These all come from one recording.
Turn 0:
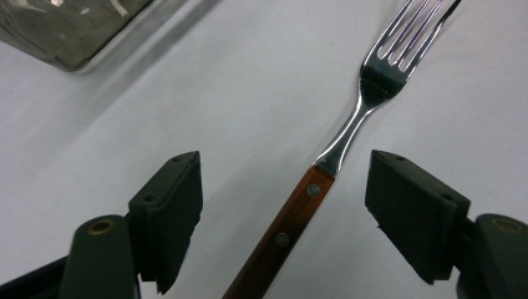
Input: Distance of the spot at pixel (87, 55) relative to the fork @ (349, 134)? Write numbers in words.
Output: One hundred thirty-nine millimetres
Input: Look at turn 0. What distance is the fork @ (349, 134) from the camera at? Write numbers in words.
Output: One hundred thirty-five millimetres
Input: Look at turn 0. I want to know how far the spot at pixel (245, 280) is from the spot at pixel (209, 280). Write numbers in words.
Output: Twenty millimetres
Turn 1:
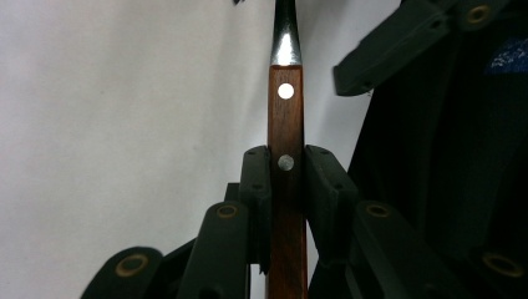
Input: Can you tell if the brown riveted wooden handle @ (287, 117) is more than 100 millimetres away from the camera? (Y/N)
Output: N
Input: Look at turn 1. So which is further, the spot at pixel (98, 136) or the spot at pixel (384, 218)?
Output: The spot at pixel (98, 136)
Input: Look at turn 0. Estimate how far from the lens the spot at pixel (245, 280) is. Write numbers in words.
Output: One hundred twenty-six millimetres
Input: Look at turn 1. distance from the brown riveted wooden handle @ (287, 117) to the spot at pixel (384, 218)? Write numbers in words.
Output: Forty-one millimetres
